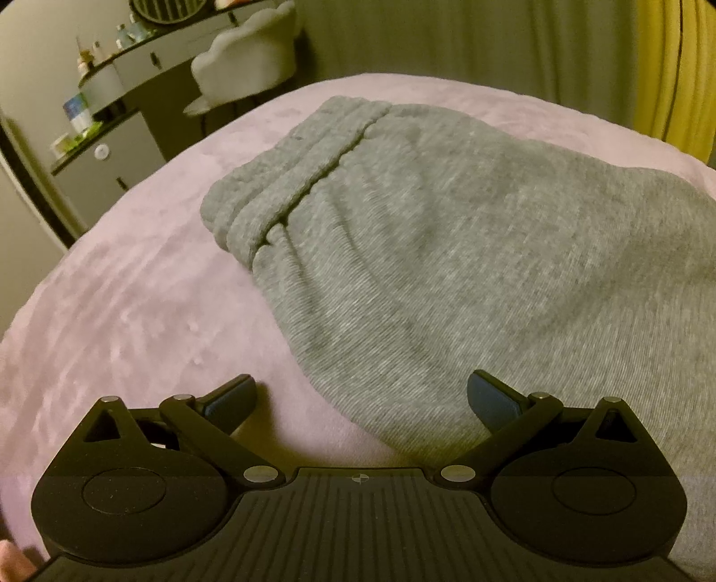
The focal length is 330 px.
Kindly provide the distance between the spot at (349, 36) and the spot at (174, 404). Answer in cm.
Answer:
around 143.3 cm
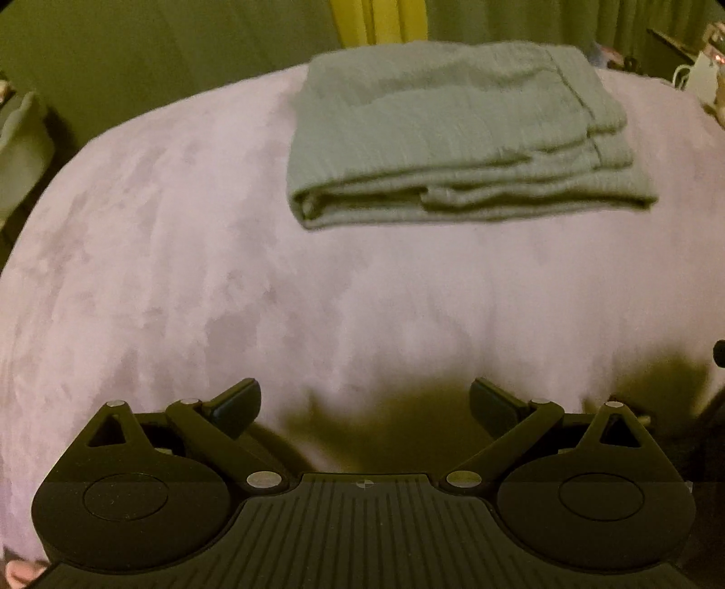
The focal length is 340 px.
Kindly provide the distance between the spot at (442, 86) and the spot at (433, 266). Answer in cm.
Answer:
around 19.2 cm
